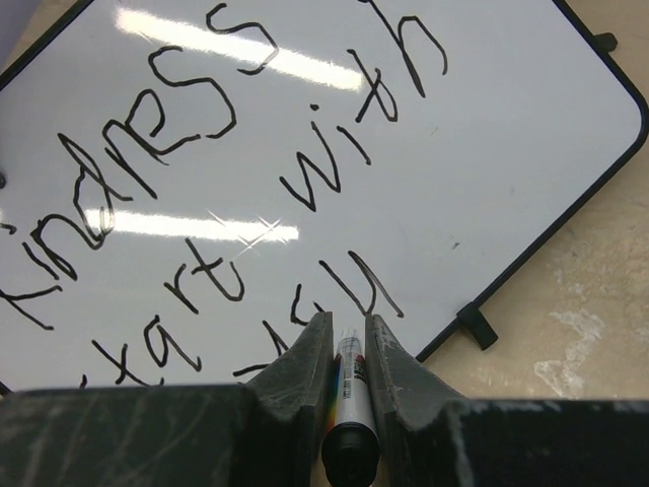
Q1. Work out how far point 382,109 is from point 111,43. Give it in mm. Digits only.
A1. 164

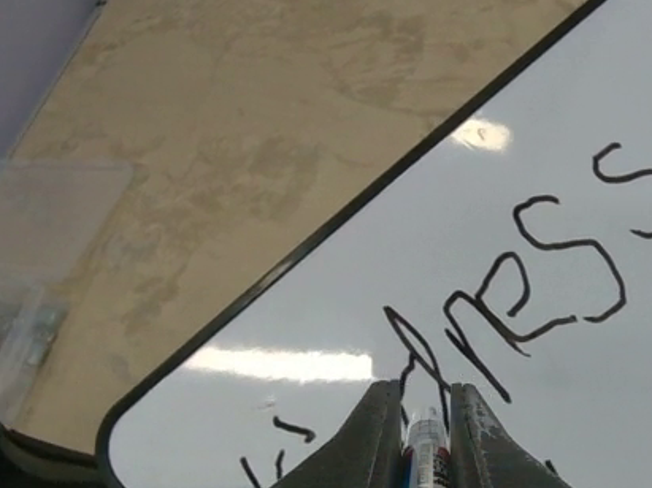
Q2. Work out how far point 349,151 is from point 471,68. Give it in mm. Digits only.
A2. 121

